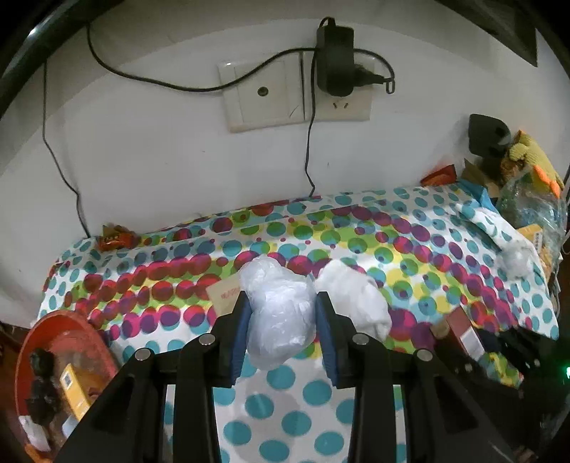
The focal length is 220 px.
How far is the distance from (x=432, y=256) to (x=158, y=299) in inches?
13.11

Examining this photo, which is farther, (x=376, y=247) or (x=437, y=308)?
(x=376, y=247)

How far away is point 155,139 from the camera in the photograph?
0.669 ft

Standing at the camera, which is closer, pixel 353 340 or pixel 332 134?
pixel 353 340

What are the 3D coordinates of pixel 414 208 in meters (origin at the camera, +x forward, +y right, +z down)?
(0.287, 0.196, -0.050)

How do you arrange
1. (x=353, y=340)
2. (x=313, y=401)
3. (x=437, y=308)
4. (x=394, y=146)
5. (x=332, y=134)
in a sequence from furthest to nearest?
(x=394, y=146) > (x=332, y=134) > (x=437, y=308) > (x=313, y=401) > (x=353, y=340)

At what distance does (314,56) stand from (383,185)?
0.739ft

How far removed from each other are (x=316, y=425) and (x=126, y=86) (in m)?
0.374

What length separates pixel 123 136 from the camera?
18.6cm

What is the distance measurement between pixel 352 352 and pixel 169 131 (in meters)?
0.262

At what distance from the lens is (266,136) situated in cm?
23.4

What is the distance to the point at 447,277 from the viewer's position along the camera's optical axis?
0.680 ft

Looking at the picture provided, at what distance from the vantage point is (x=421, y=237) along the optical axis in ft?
0.825

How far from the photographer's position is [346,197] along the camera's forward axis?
0.308 m

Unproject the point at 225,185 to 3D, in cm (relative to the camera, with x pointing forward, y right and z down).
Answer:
(27.3, -7.6, -7.4)

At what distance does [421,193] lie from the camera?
30.9cm

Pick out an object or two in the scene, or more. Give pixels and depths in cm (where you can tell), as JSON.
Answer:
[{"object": "rolled white cloth", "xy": [356, 303], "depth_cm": 15.9}, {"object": "red tray", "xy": [64, 342]}, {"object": "spotted tabletop", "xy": [285, 392], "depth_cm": 15.5}, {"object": "crumpled clear plastic bag", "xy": [278, 313]}]

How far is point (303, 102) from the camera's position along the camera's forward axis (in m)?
0.203
